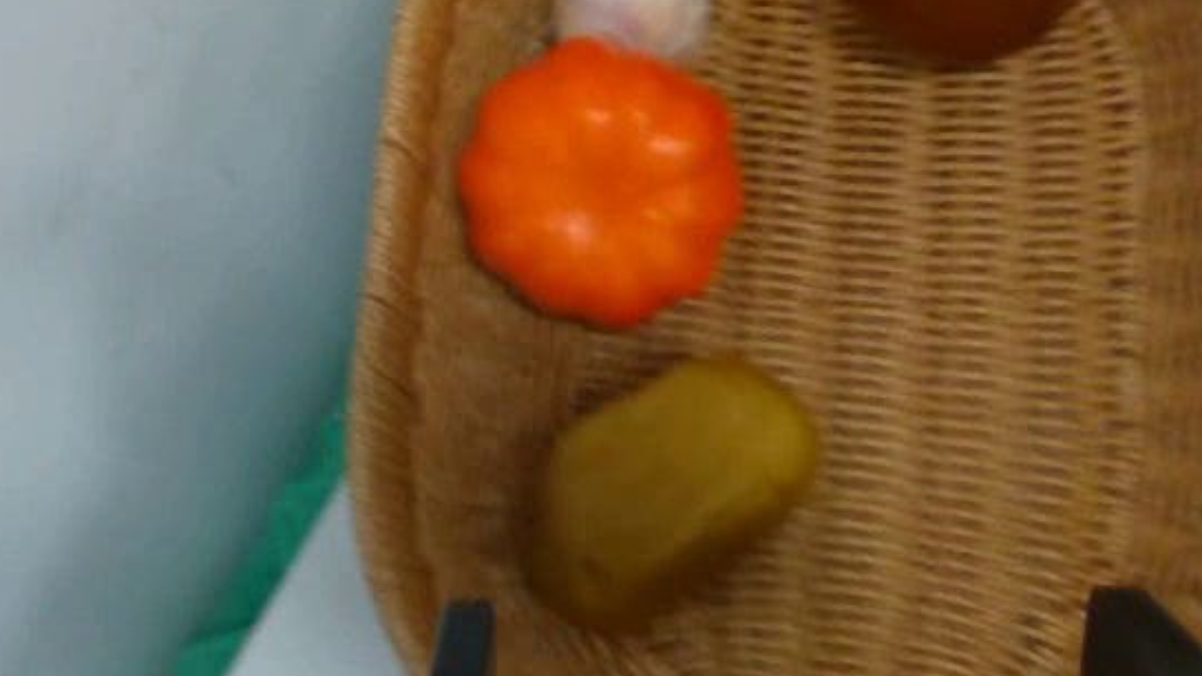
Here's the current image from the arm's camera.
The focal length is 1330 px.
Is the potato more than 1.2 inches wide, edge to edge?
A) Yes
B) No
A

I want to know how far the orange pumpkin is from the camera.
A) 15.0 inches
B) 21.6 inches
A

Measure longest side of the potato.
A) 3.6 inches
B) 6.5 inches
A

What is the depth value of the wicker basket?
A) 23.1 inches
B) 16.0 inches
B

